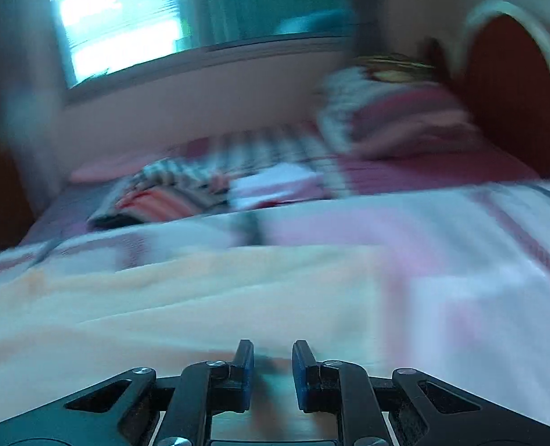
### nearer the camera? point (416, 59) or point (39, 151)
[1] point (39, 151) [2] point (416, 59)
[2]

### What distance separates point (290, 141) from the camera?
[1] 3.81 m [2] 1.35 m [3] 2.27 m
[2]

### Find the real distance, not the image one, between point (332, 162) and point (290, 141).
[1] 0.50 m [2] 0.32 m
[2]

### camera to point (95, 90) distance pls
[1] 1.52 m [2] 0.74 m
[1]

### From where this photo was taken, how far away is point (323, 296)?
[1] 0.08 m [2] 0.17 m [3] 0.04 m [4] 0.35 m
[2]

